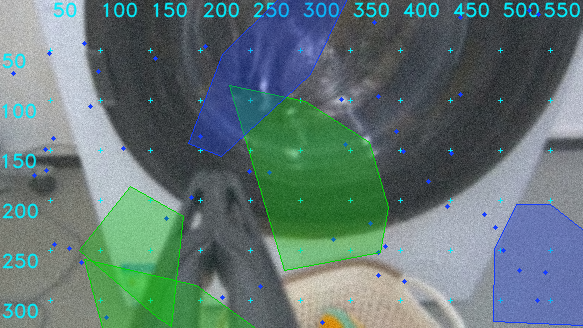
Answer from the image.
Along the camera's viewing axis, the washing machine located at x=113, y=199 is 48.0 centimetres out.
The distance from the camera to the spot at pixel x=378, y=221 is 50.3 centimetres.
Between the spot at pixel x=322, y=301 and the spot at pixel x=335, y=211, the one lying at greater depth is the spot at pixel x=322, y=301.
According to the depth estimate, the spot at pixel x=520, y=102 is 42.7 centimetres from the camera.
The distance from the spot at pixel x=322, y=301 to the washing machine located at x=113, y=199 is 36.1 centimetres.
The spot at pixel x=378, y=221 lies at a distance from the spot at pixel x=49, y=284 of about 67.2 centimetres.
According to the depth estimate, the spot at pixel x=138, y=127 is 39.8 centimetres from the camera.
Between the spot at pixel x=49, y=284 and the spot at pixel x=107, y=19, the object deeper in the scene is the spot at pixel x=49, y=284.
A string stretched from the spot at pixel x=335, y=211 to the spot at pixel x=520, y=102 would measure 23.6 centimetres.
